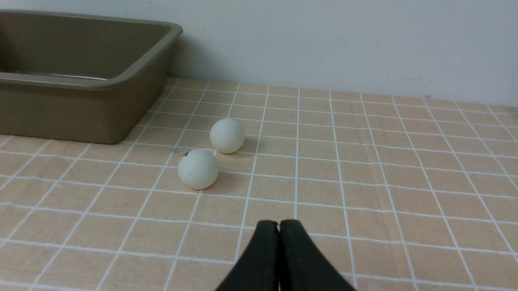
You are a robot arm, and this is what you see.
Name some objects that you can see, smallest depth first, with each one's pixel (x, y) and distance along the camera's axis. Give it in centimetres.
1. white ball: [198, 169], 34.9 cm
2. white ball: [227, 136], 40.3 cm
3. brown plastic bin: [71, 77], 57.1 cm

